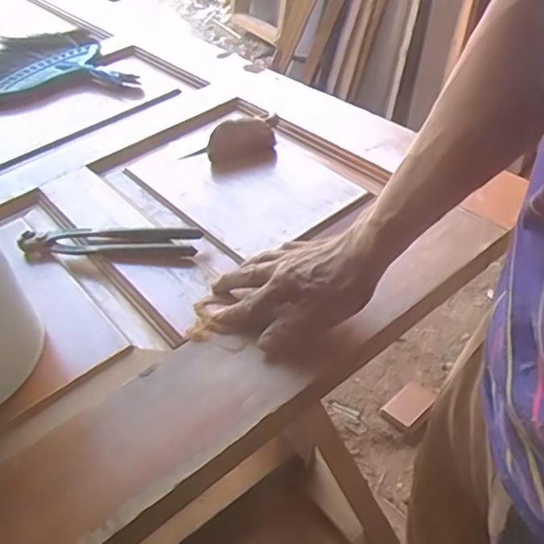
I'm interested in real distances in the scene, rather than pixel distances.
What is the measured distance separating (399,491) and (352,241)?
0.87 meters

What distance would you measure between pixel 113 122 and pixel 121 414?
0.56m

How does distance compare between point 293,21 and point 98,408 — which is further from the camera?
point 293,21

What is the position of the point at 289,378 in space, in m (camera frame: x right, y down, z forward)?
(0.015, 0.094, 0.506)

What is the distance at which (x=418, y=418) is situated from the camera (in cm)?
131.2

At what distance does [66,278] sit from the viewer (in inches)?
25.96

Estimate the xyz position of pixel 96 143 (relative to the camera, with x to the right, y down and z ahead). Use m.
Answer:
(-0.268, -0.197, 0.875)

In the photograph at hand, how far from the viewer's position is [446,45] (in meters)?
2.00

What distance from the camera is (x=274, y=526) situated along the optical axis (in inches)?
45.77

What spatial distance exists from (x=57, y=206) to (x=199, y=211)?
0.662 ft

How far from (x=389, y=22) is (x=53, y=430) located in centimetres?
216.1

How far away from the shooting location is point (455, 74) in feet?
1.37

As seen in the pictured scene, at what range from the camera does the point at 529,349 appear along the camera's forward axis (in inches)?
12.16

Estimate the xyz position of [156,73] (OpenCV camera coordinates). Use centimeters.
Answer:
(-21.0, -36.0, 103.7)

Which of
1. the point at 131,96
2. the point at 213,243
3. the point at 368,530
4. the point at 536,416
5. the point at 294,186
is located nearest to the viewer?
the point at 536,416

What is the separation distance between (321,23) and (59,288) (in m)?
2.27

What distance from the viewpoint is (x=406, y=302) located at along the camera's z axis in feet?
1.86

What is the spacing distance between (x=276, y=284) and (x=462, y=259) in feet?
0.70

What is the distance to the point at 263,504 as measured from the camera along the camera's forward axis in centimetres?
119.7

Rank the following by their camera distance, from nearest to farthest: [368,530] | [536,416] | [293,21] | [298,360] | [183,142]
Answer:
[536,416] < [298,360] < [183,142] < [368,530] < [293,21]

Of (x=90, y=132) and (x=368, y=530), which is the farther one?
(x=368, y=530)

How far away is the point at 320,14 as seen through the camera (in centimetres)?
256.8
